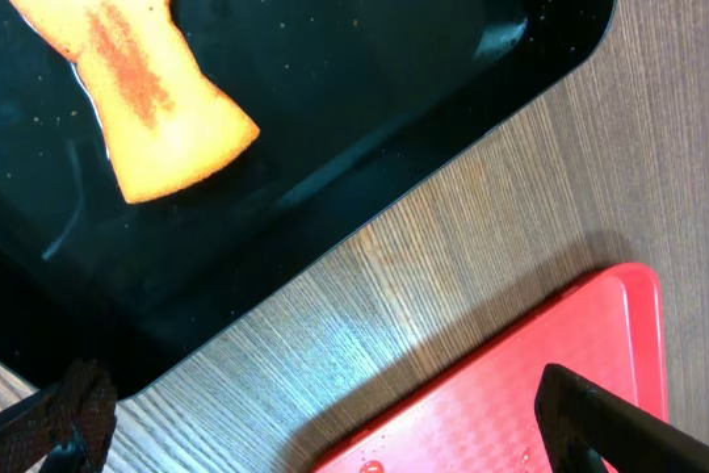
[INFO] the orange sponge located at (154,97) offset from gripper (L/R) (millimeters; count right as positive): -56
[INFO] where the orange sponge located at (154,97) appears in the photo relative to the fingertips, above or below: above
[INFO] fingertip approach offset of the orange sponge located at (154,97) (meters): 0.08
